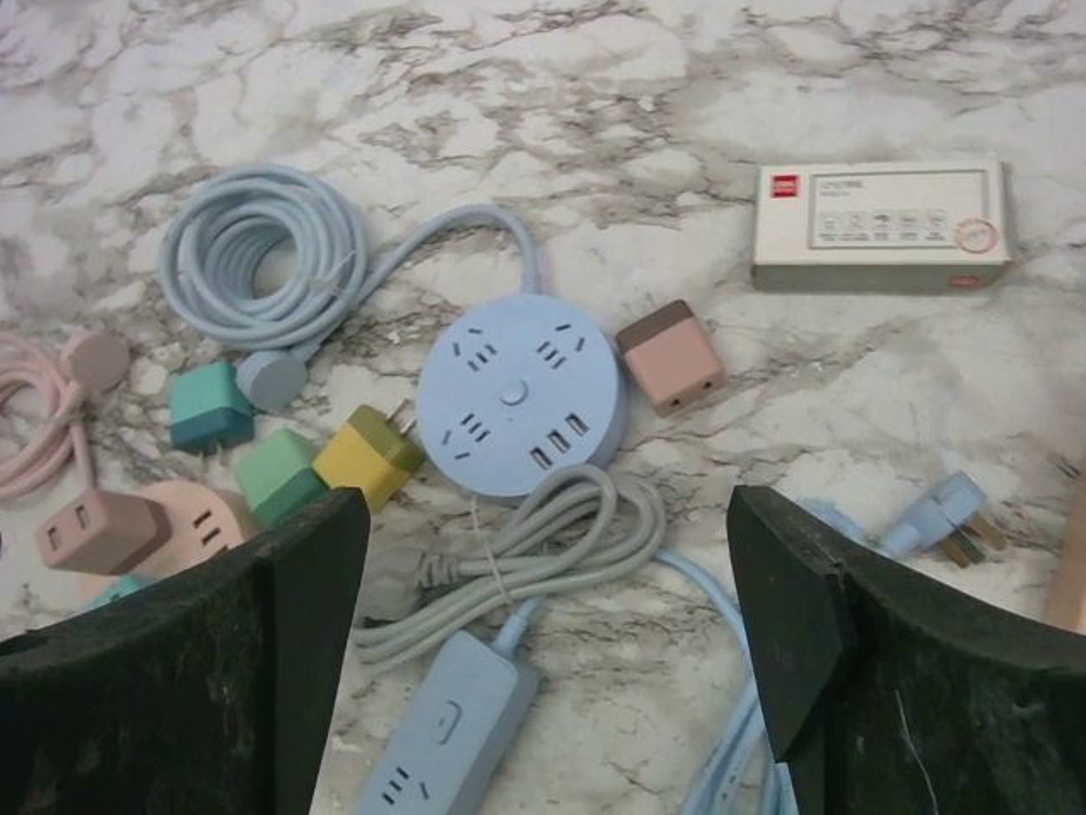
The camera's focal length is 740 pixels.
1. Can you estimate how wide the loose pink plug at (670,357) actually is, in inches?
The loose pink plug at (670,357): about 1.6 inches.
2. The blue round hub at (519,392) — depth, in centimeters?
Roughly 37.5 centimeters.
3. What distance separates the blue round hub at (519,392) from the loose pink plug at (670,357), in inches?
About 3.0 inches apart.
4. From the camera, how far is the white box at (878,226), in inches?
Its depth is about 13.7 inches.
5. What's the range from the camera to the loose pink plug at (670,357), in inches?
Roughly 14.4 inches from the viewpoint.
